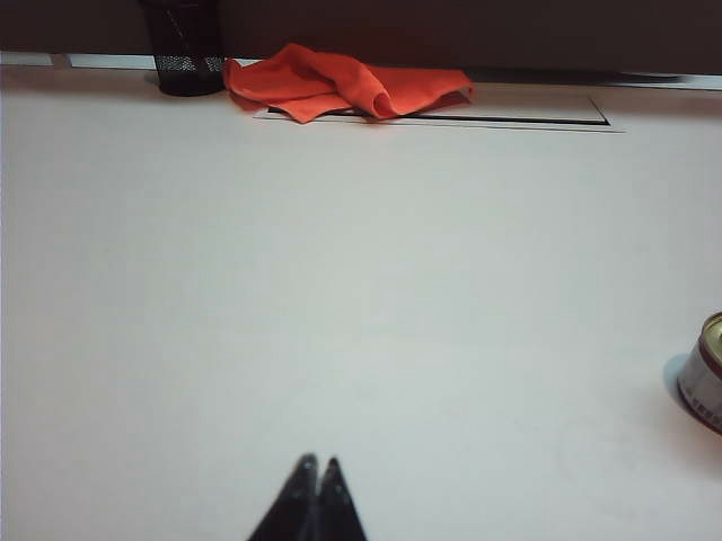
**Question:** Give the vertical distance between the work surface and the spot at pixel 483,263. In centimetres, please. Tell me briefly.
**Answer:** It's 0.0 cm up.

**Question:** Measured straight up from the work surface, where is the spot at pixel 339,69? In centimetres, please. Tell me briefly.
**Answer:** It's 3.3 cm up.

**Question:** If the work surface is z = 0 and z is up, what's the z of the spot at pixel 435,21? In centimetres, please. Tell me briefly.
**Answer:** It's 7.3 cm up.

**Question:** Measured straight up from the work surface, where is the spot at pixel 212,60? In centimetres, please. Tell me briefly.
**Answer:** It's 3.2 cm up.

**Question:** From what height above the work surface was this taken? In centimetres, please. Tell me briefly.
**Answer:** The camera is at 21.0 cm.

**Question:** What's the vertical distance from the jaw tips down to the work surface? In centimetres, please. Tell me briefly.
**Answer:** The drop is 12.2 cm.

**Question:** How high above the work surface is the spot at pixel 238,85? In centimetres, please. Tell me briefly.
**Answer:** Its height is 1.6 cm.

